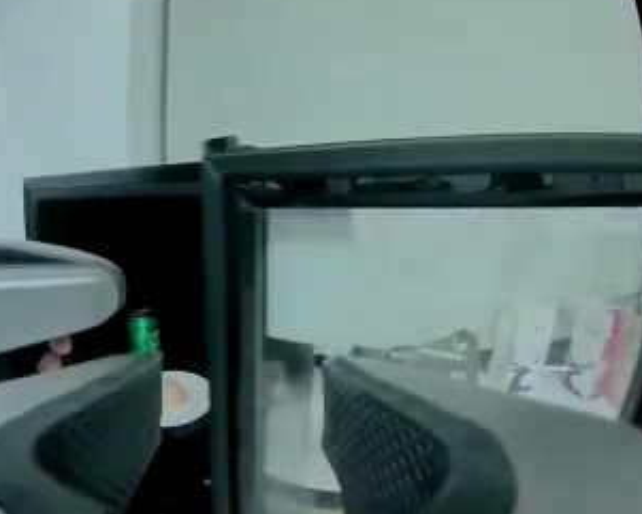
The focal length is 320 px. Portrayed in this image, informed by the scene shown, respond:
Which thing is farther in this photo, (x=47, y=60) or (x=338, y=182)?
(x=47, y=60)

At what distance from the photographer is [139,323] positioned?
0.56 meters

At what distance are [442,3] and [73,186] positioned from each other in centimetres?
113.9

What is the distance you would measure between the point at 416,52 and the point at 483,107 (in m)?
0.27

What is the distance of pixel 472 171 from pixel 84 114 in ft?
3.66

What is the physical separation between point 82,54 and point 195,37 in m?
0.41

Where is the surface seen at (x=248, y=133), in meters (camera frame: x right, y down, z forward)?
(-0.224, -0.397, 0.964)

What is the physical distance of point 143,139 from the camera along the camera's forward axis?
861 mm

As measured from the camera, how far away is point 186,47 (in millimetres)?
893

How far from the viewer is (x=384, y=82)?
912 mm

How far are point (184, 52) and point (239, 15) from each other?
0.778 feet

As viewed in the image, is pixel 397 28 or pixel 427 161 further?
pixel 397 28

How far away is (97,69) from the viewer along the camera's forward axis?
747 mm

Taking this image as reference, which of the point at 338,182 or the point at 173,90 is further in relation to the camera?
the point at 173,90

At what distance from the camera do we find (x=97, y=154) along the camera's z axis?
813 mm

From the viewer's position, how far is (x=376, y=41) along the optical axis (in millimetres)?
879

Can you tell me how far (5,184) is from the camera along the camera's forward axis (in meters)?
0.86

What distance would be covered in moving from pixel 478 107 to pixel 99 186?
3.413 ft

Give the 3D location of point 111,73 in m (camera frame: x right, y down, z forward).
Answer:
(-0.635, -0.563, 0.747)

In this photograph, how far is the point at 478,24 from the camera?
850 millimetres

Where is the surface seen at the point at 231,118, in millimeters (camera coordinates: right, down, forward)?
(-281, -451, 952)
